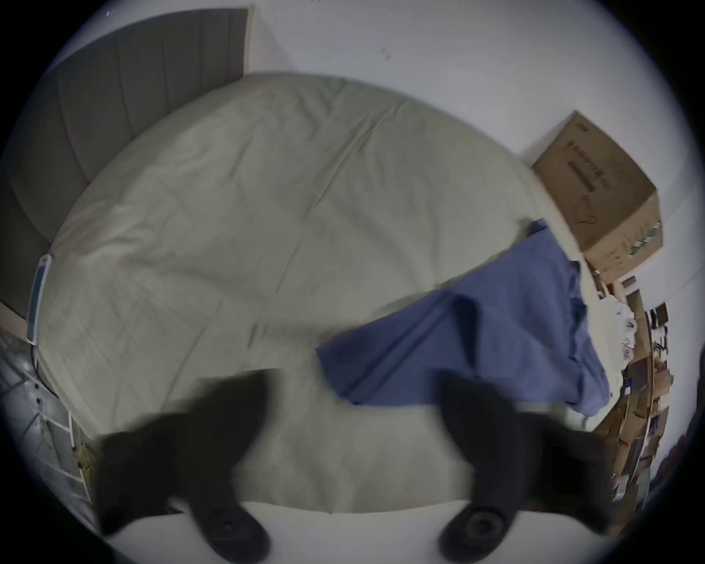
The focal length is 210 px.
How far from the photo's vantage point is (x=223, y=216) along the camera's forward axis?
0.189m

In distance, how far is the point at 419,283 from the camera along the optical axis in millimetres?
206

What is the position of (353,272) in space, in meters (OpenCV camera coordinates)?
(0.001, -0.010, 0.194)

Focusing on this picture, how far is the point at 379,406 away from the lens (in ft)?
0.493

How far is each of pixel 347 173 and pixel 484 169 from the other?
0.391 m

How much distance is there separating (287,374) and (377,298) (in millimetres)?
101

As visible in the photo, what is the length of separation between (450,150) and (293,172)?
38.6 cm

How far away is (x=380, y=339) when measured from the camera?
171 mm

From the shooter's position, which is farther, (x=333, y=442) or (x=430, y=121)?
(x=430, y=121)

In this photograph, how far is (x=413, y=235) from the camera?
233 mm

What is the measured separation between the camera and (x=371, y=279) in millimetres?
195

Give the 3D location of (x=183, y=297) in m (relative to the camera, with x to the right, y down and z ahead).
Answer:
(-0.149, 0.013, 0.146)

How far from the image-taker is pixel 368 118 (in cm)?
37.1

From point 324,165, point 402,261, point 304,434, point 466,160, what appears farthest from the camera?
point 466,160

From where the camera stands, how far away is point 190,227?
17.4cm

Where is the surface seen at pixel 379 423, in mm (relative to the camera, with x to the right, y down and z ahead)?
(22, 114, 144)

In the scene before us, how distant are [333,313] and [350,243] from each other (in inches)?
2.93

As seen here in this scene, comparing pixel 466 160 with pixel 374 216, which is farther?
pixel 466 160

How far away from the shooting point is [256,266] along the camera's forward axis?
17.5cm

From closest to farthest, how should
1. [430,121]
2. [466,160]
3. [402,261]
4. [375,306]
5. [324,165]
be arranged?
1. [375,306]
2. [402,261]
3. [324,165]
4. [466,160]
5. [430,121]

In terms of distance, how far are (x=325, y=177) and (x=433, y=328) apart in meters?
0.217

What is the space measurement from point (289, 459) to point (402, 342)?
13.4cm

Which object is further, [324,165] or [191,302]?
[324,165]
